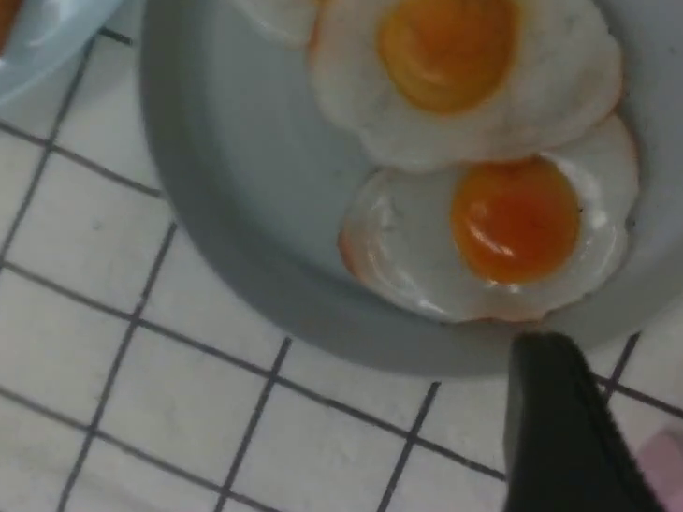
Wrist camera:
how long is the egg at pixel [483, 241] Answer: 86 mm
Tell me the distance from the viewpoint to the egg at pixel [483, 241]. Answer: 250 mm
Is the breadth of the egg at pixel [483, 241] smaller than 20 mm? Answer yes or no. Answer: No
